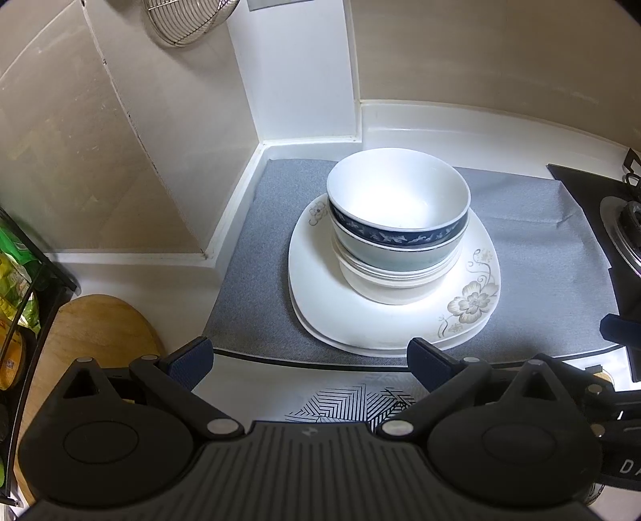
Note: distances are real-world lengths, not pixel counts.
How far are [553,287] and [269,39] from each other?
17.80 inches

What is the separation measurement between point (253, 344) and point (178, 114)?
0.23 meters

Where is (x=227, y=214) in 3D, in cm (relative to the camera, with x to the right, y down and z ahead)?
(-10.2, -6.3, 33.5)

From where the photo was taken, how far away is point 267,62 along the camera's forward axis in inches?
12.54

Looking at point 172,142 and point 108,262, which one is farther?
point 108,262

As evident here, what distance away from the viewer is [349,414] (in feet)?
0.75

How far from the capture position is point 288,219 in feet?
1.22

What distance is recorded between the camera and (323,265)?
0.30m

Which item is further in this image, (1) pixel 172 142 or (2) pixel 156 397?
(1) pixel 172 142

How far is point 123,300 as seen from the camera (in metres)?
0.34

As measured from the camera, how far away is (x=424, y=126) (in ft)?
1.56

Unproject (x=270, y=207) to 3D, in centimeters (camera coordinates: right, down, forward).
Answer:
(-5.8, -8.0, 38.8)

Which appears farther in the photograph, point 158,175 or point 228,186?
point 228,186

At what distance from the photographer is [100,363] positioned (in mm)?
272

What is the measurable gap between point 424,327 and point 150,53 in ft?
1.08

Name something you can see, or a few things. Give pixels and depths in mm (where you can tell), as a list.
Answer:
- grey mat (257, 281): 326 mm
- desk (257, 379): 261 mm
- bowls (399, 225)
- plates (401, 321): 264 mm

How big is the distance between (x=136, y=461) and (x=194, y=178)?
10.56 inches

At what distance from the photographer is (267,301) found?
0.31m
